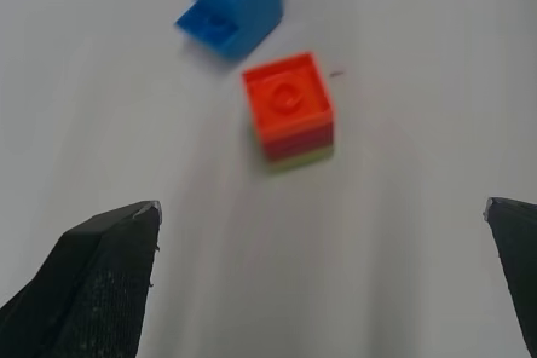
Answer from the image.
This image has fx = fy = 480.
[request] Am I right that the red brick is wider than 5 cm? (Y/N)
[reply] N
